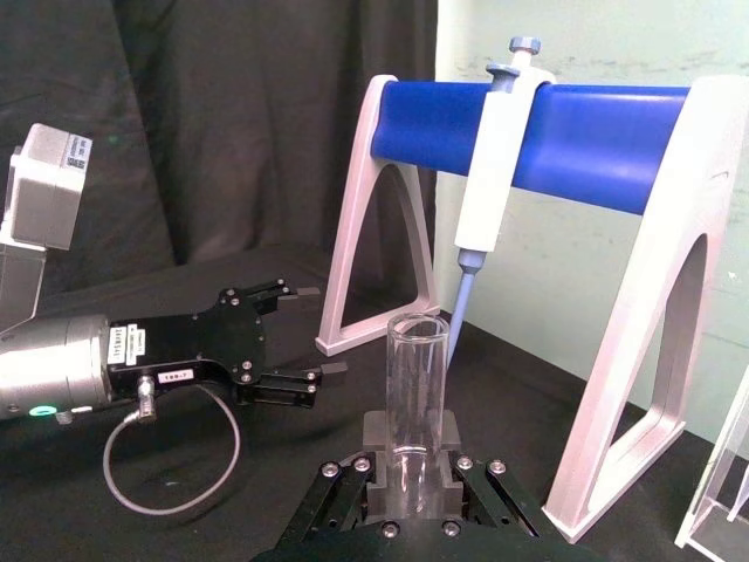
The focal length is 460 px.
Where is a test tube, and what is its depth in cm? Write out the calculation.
Pixel: (427, 363)
Endpoints: (386, 415), (441, 417)
Size in pixels = √((441 − 386)² + (417 − 415)²) = 55 px
Real size ≈ 1.7 cm
Depth = focal length × real size / size in pixels = 460 × 1.7 / 55 = 14.2 cm
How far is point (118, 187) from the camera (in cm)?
61.5
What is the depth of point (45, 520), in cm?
31.3
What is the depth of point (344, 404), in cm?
42.6
